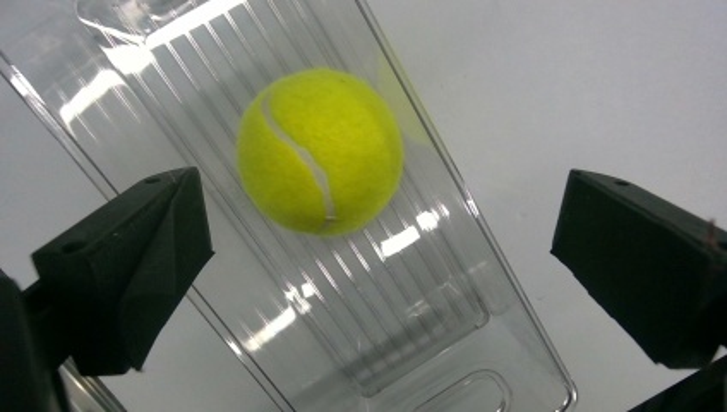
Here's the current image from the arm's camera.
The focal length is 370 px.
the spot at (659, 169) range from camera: 9 in
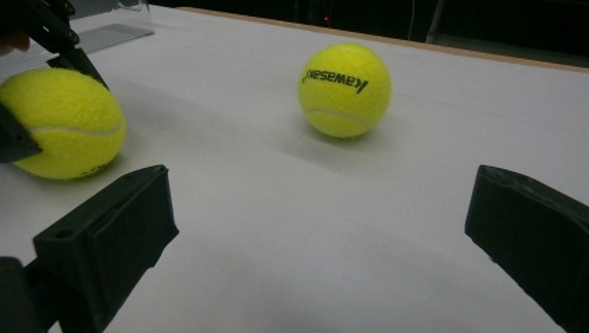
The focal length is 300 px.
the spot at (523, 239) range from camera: 3 in
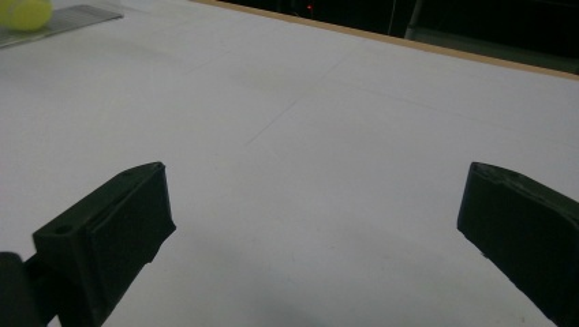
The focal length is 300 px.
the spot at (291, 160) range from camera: 8 in
